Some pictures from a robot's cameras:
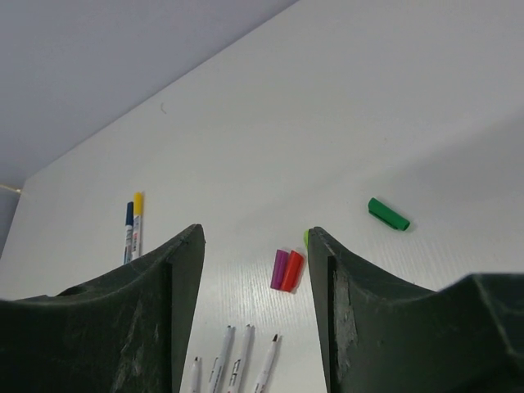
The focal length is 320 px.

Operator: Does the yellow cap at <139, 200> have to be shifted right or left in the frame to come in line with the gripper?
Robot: Right
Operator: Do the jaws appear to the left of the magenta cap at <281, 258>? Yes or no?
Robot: Yes
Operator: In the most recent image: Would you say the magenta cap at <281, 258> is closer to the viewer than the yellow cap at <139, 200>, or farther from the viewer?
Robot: Closer
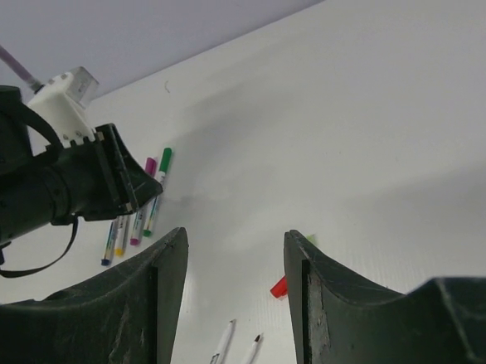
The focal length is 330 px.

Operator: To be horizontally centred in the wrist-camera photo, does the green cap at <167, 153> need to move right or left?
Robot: Right
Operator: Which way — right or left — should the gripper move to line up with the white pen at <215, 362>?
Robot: Left
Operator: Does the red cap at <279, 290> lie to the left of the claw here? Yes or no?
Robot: No
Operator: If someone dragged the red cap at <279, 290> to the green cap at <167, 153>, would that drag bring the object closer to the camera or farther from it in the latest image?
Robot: Farther
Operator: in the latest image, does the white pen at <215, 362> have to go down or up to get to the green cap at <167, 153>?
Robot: Up
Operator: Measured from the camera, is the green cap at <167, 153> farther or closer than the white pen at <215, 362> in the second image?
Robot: Farther
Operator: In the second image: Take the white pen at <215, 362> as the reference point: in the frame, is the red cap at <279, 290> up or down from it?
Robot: Up
